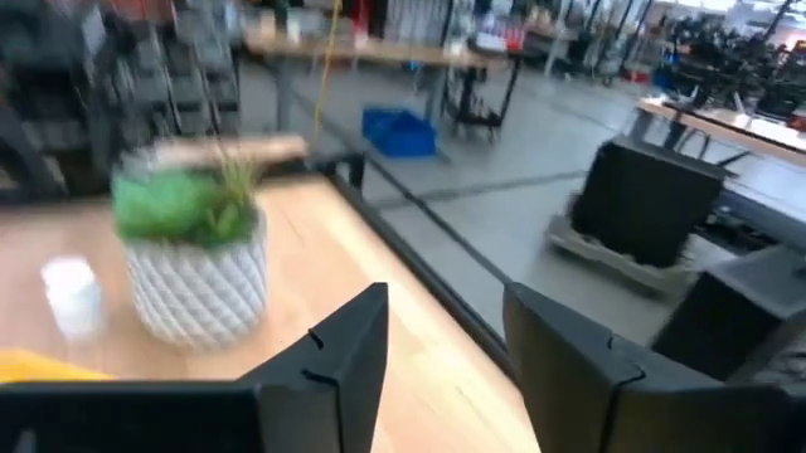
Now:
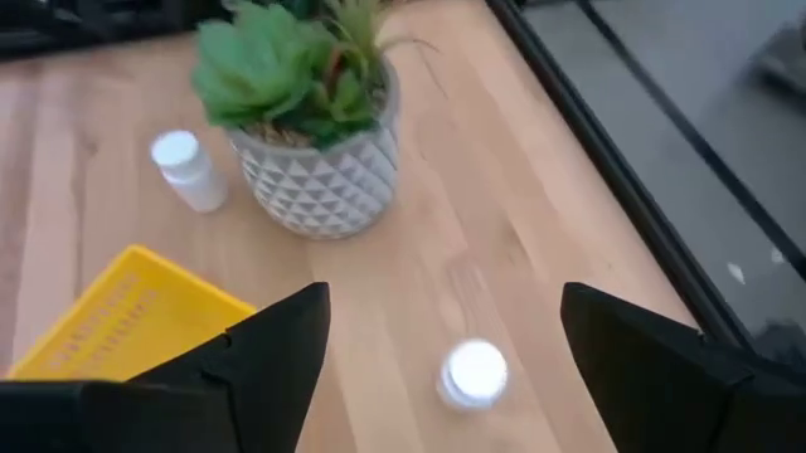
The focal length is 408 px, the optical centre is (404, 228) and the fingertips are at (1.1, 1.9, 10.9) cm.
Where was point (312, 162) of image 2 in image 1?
[201, 263]
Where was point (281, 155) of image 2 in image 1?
[175, 256]
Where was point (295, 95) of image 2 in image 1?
[190, 216]
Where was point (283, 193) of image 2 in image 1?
[174, 298]
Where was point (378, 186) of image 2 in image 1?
[253, 295]
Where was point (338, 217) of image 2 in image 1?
[221, 323]
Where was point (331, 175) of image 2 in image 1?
[217, 278]
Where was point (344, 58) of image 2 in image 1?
[227, 198]
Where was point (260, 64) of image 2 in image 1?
[164, 199]
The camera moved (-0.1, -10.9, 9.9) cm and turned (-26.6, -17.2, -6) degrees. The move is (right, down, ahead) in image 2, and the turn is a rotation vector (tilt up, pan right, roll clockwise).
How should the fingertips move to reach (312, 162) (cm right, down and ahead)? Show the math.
In image 1: (201, 263)
Lens distortion: small
Corrected for the turn = (201, 263) rotated by (26.6, 17.2, 6) degrees = (337, 55)
Shift in y = 55 - 162 = -107 px
Pixels from centre = 55 - 228 = -173 px
Depth = (focal length × move down - pixels from centre × move ahead) / shift = (408 × (-10.9) - (-173) × 9.9) / (-107) = (-4447.2 - (-1712.7)) / (-107) = -2734.5 / (-107) = 25.6 cm
Right of the camera = (x - centre x) × depth / focal length = (312 - 404) × 25.6 / 408 = -5.8 cm
Down from the camera = (y - centre y) × depth / focal length = (162 - 228) × 25.6 / 408 = -4.1 cm
Offset = (right, down, depth) - fingertips = (-5.8, -4.1, 25.6) - (1.1, 1.9, 10.9) = (-6.9, -6.0, 14.7) cm
Between the fingers? no
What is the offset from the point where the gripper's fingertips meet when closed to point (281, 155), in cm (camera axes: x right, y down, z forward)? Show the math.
In image 1: (175, 256)
Lens distortion: small
Corrected for the turn = (175, 256) rotated by (26.6, 17.2, 6) degrees = (314, 47)
Shift in y = 47 - 155 = -108 px
Pixels from centre = 47 - 228 = -181 px
Depth = (focal length × move down - pixels from centre × move ahead) / shift = (408 × (-10.9) - (-181) × 9.9) / (-108) = (-4447.2 - (-1791.9)) / (-108) = -2655.3 / (-108) = 24.6 cm
Right of the camera = (x - centre x) × depth / focal length = (281 - 404) × 24.6 / 408 = -7.4 cm
Down from the camera = (y - centre y) × depth / focal length = (155 - 228) × 24.6 / 408 = -4.4 cm
Offset = (right, down, depth) - fingertips = (-7.4, -4.4, 24.6) - (1.1, 1.9, 10.9) = (-8.5, -6.3, 13.7) cm
Between the fingers? no
